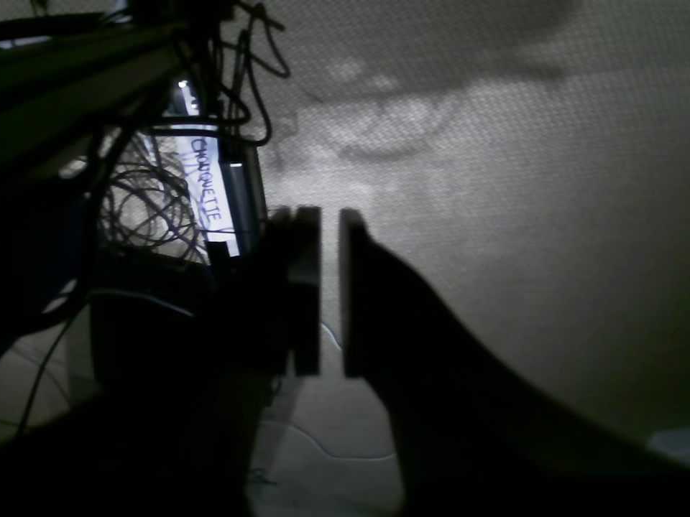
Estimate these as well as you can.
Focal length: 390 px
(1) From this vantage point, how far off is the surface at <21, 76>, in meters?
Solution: 0.215
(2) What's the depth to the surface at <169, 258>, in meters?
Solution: 0.701
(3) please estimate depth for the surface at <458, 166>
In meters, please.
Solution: 0.695
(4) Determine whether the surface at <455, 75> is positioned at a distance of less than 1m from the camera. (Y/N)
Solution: Y
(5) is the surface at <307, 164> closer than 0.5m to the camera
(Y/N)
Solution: N
